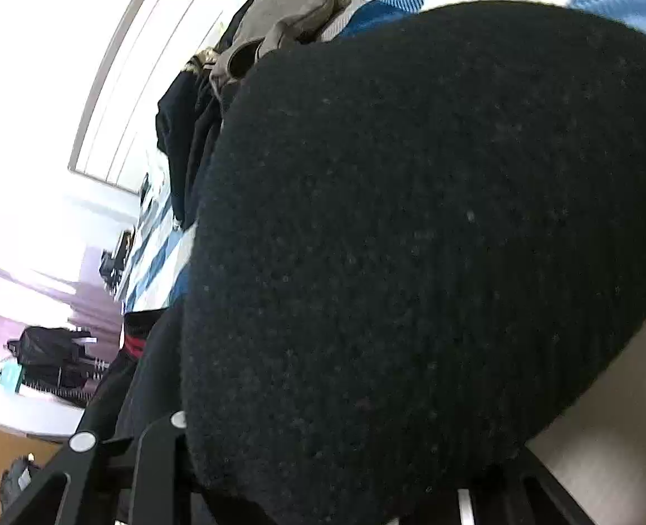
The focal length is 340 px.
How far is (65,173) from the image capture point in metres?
1.625

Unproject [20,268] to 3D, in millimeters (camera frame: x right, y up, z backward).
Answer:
(-3640, -53, -2942)

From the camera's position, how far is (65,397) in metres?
1.996

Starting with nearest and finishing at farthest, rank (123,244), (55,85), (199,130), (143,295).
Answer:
1. (199,130)
2. (143,295)
3. (55,85)
4. (123,244)

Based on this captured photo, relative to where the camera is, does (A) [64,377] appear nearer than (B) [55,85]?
No

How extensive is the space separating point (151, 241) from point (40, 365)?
1943mm

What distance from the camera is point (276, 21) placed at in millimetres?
419

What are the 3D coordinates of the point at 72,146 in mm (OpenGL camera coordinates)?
(-1449, 698, -1521)

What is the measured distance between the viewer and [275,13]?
43.3cm

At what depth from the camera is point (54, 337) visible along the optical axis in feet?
6.871

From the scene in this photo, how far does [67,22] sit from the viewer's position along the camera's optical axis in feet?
3.315

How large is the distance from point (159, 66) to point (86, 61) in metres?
0.430

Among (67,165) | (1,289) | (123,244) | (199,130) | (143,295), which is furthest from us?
(1,289)

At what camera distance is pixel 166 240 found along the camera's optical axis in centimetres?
92.8

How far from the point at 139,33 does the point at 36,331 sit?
2.369 metres

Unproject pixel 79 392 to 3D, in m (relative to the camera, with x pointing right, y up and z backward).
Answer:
(-1.964, -1.062, -2.122)

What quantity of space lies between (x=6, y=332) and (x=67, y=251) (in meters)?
1.251

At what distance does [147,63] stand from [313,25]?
4.449 ft

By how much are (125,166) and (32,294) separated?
2819 millimetres

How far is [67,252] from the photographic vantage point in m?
3.203

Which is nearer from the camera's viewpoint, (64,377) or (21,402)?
(21,402)

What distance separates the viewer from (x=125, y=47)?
3.979ft

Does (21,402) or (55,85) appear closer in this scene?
(55,85)
